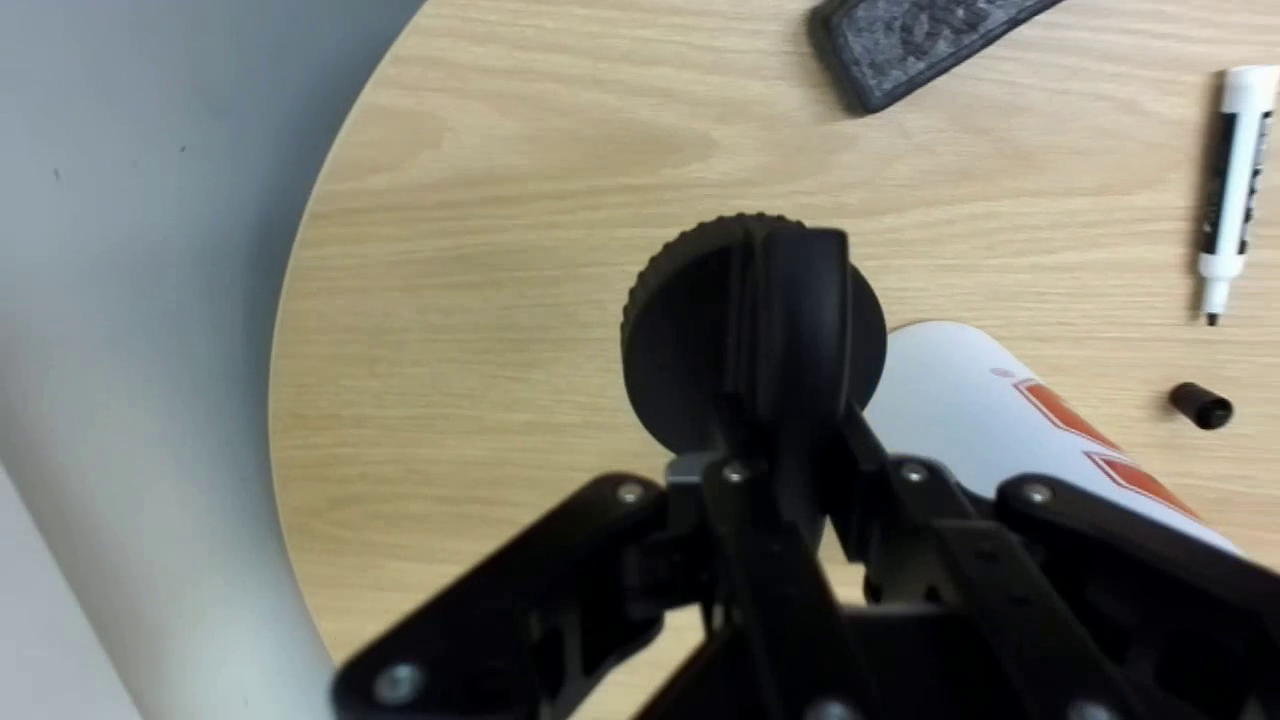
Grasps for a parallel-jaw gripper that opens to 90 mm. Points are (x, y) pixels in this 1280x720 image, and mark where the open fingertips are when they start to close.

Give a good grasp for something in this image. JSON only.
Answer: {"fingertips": [[1155, 423], [1213, 365]]}

